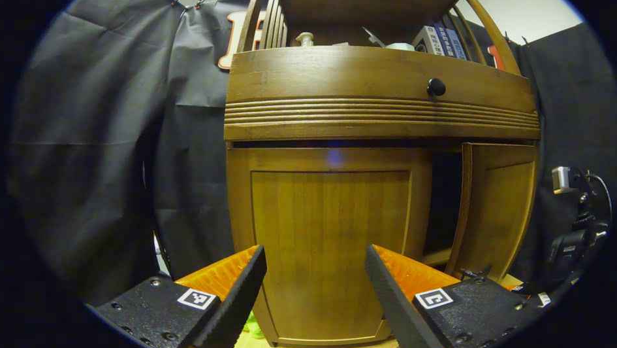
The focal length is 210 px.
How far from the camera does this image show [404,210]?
0.790 feet

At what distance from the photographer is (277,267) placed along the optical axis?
25.4cm

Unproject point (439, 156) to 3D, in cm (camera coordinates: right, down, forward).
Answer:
(18.3, -2.4, 25.1)

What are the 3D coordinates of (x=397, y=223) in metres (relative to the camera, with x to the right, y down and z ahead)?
(0.112, 0.074, 0.243)

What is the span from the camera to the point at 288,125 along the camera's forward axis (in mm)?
223

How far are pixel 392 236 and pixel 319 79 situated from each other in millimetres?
239

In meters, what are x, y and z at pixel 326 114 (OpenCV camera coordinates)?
(0.020, -0.075, 0.222)

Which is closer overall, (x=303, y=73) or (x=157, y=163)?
(x=303, y=73)

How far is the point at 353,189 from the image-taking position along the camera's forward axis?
238 millimetres

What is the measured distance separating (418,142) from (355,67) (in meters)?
0.129

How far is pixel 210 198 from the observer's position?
54.3 centimetres

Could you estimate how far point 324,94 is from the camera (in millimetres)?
220

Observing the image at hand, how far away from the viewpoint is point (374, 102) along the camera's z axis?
0.719 ft

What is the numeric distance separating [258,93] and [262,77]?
0.025 m

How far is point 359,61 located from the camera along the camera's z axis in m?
0.214

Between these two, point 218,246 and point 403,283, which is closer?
point 403,283

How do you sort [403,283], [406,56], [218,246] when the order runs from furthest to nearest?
[218,246], [406,56], [403,283]

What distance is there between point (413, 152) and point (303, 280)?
0.242 m

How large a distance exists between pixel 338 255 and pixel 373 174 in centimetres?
12.5

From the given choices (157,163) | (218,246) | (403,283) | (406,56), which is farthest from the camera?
(218,246)

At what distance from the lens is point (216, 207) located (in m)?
0.552

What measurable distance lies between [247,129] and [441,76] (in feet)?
0.867

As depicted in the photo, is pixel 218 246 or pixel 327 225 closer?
pixel 327 225
